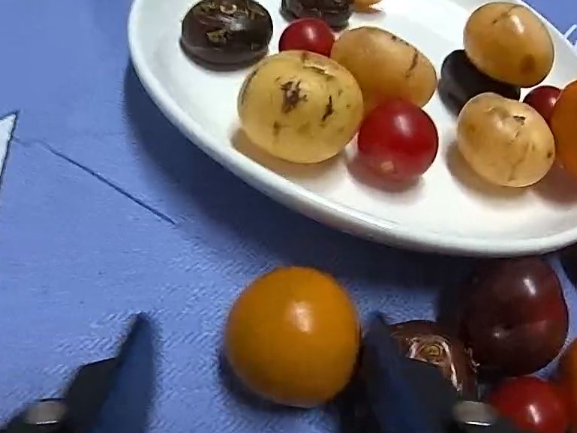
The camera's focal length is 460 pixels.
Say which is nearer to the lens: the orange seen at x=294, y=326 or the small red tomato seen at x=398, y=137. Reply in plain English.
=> The orange is closer to the camera.
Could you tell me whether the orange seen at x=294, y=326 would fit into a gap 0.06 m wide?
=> Yes
